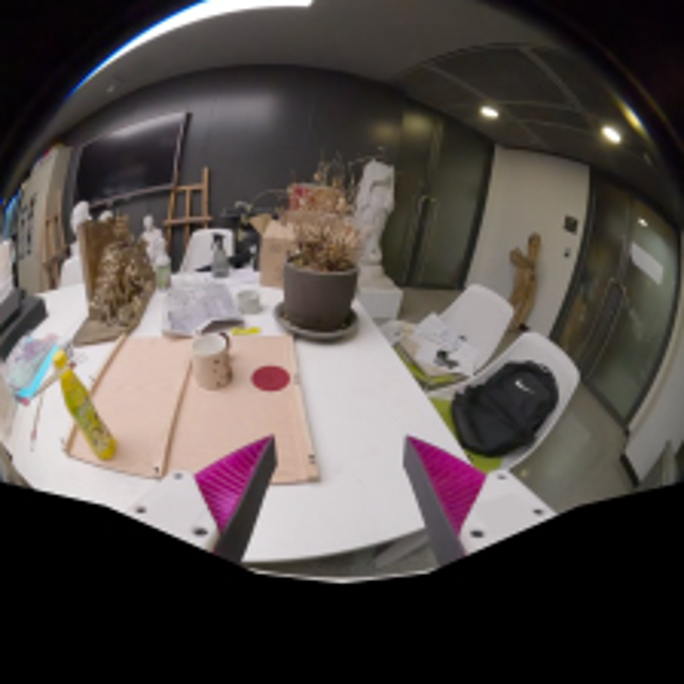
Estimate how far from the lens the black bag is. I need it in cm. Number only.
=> 84.1
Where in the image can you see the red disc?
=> (270, 380)
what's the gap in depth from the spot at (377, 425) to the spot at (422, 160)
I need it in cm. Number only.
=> 216.2
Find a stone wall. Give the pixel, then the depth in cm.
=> not in view
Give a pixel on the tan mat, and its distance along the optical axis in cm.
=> (190, 413), 47.4 cm
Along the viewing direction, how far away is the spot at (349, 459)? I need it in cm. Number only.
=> 45.7
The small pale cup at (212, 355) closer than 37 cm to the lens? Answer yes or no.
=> no
